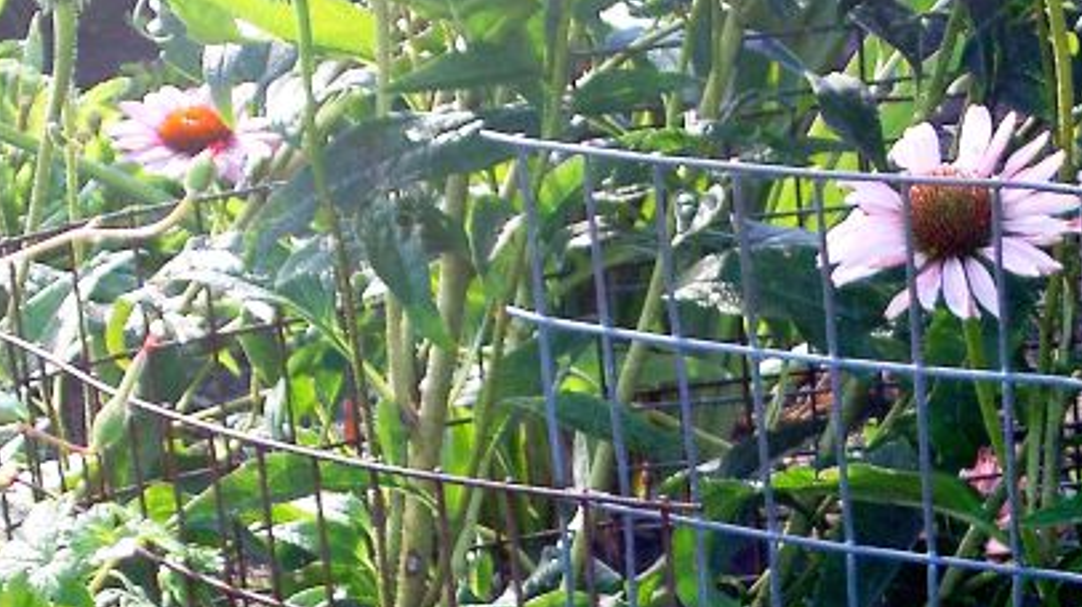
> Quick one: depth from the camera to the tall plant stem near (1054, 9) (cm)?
133.0 cm
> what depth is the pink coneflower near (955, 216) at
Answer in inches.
51.0 in
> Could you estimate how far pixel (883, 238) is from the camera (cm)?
129.5 cm
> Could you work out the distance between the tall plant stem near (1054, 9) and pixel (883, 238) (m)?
0.113 m
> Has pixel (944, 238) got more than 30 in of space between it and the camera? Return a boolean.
true
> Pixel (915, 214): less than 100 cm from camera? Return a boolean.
false
